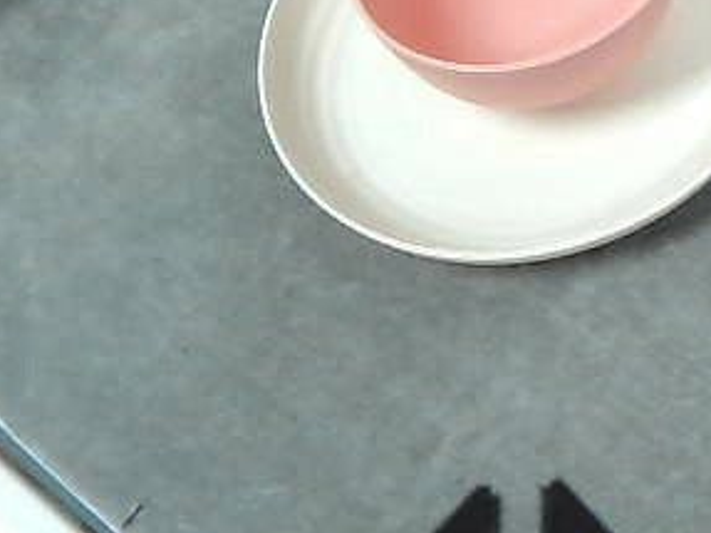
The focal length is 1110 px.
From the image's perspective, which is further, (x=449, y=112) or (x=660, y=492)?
(x=449, y=112)

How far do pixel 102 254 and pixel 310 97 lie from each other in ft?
0.334

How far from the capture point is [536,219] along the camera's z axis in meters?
0.383

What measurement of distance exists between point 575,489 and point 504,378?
46 mm

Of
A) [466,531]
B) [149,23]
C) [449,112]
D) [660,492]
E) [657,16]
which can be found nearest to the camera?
[466,531]

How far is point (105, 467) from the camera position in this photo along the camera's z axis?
409 millimetres

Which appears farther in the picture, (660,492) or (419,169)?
(419,169)

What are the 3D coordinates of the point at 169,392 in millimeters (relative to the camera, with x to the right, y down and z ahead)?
(-65, 45, 414)

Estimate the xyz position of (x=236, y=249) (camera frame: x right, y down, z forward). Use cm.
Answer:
(-4.4, -0.7, 43.2)

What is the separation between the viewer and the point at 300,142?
0.418 meters

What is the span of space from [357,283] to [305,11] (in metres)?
0.116

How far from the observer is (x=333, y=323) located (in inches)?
15.88

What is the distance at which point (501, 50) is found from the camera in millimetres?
422

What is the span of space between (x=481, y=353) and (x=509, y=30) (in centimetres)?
13.1

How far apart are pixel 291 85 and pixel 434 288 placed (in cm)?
10.1

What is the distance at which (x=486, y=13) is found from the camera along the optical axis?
42.9 centimetres

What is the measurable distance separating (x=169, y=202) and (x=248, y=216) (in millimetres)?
36

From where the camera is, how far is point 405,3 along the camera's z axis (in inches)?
16.15

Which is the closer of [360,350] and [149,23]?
[360,350]

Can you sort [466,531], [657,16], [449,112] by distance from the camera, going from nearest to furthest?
[466,531] < [657,16] < [449,112]

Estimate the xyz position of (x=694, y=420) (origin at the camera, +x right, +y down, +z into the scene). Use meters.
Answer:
(0.105, 0.048, 0.339)

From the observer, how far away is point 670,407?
34.3 centimetres

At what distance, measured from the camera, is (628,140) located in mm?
386
